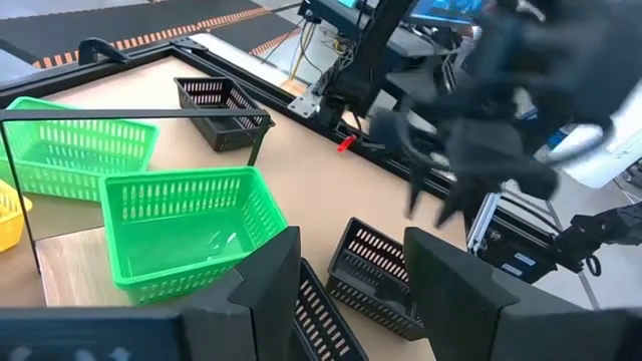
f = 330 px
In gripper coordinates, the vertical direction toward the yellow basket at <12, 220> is down.
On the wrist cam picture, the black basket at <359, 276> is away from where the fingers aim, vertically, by 22.5 cm down.
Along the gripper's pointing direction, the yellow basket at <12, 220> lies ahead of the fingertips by 16.4 cm.
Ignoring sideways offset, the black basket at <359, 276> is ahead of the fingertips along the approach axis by 29.2 cm.
